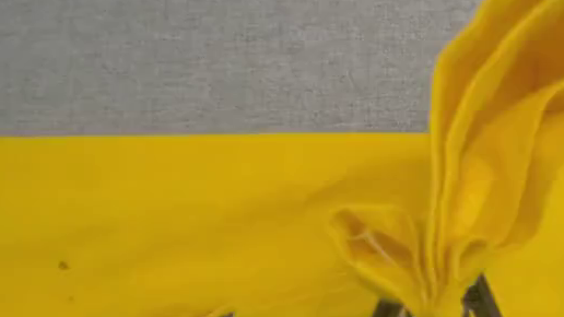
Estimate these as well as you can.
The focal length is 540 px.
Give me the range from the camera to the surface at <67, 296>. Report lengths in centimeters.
19.8 cm

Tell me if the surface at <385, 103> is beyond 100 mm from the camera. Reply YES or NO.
YES

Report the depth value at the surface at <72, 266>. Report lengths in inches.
7.9 in

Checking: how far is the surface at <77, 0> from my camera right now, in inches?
9.6 in

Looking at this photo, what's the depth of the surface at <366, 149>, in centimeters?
18.9 cm

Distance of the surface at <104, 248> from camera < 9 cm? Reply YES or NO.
NO

